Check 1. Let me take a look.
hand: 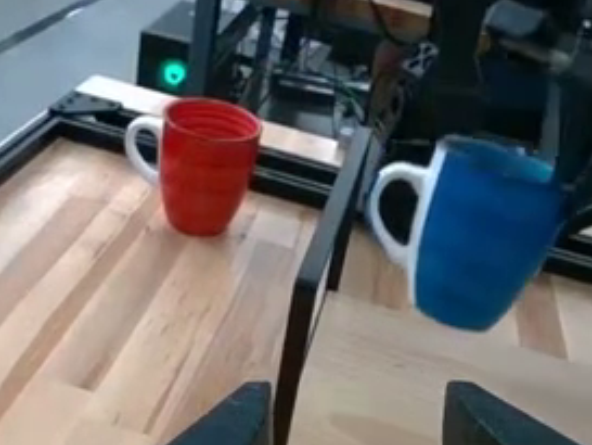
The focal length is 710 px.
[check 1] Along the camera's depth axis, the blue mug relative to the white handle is closer.
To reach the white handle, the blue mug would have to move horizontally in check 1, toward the left.
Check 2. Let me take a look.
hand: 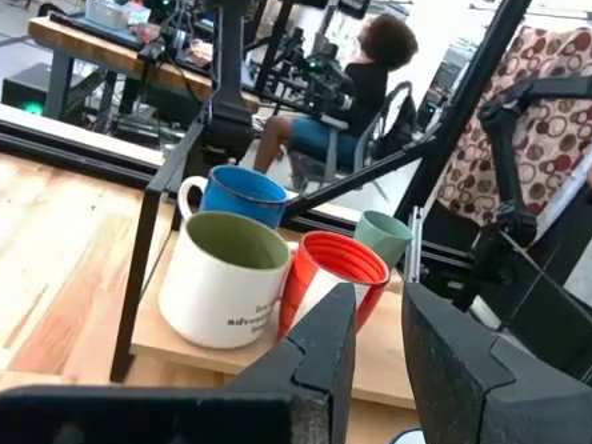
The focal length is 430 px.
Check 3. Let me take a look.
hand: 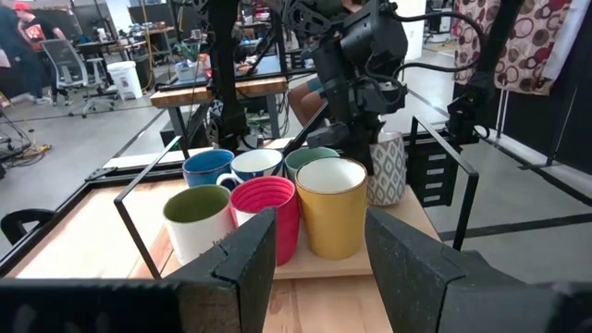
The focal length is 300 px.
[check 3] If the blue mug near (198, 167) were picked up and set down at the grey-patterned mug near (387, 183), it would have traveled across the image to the right.
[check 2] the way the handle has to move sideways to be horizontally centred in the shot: right.
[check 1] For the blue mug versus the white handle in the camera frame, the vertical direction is down.
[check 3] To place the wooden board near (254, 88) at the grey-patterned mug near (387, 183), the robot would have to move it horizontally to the right in the image.
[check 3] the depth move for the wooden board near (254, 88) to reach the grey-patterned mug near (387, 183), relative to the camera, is closer
